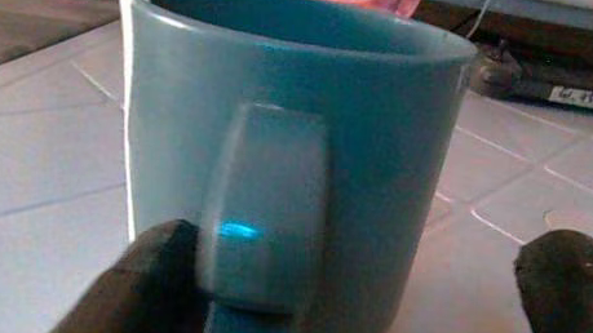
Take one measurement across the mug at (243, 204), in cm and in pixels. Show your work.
Physical size ≈ 6.5 cm
Edge pixels: (128, 177), (416, 246)
Apparent size = √((416 − 128)² + (246 − 177)²) = 296 px
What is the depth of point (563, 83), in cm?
43.1
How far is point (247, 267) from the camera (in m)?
0.068
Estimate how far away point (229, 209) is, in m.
0.071
